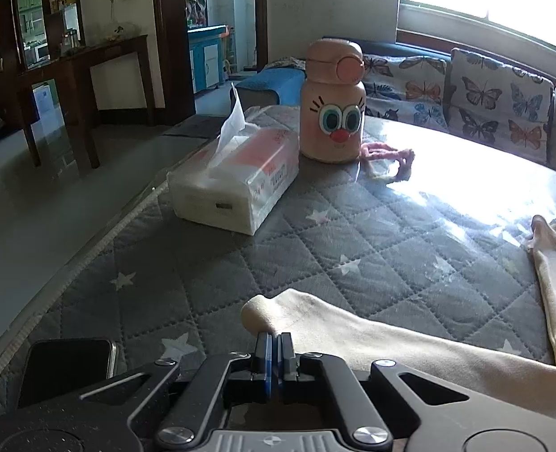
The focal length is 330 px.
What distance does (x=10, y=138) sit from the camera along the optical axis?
291.8cm

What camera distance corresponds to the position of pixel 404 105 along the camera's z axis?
1478 millimetres

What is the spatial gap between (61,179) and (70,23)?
5.555ft

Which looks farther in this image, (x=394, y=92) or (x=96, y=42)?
(x=96, y=42)

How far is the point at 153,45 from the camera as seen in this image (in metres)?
2.14

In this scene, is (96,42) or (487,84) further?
(96,42)

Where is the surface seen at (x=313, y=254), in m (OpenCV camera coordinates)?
(0.030, 0.024, 0.278)

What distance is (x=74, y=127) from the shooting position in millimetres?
2772

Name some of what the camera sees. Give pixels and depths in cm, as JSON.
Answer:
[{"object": "pink cartoon-face bottle", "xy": [332, 106], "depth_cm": 36.5}, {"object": "dark phone", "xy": [68, 368], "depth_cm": 17.4}, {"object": "tissue pack", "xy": [233, 178], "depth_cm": 27.0}, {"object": "cream garment", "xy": [428, 357], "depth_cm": 17.0}]

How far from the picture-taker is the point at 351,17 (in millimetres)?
1646

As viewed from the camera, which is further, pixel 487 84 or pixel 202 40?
pixel 202 40

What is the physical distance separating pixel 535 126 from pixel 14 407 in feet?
6.74

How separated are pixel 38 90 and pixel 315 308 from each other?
14.105 feet

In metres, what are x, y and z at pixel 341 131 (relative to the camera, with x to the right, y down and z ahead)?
(0.075, -0.113, 0.380)

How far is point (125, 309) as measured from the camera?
0.754 feet

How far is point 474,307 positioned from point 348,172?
0.22 meters

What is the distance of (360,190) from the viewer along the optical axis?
36.4 cm

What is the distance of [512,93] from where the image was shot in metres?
1.32
